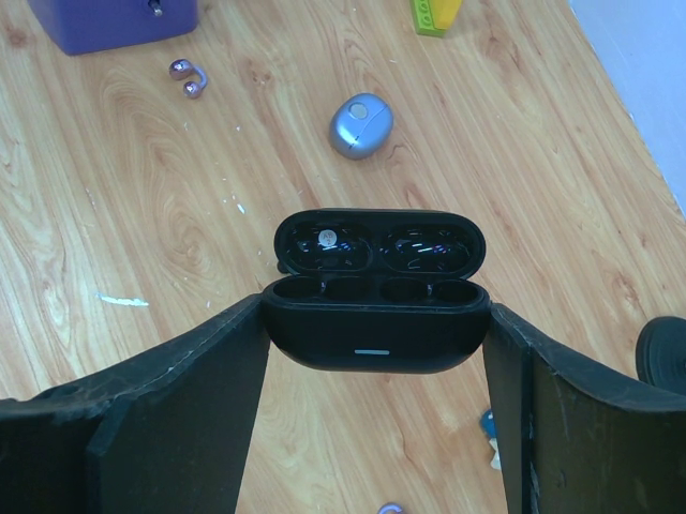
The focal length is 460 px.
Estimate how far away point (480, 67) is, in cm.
50.2
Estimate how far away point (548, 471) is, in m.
0.088
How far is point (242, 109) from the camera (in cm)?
38.4
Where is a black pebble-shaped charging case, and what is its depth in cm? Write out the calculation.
Pixel: (377, 307)
Edge pixels: (265, 289), (487, 293)
Apparent size = √((487 - 265)² + (293 - 289)²) = 222 px
Actual size ≈ 6.5 cm
Distance = focal length × actual size / apparent size = 460 × 6.5 / 222 = 13.5 cm
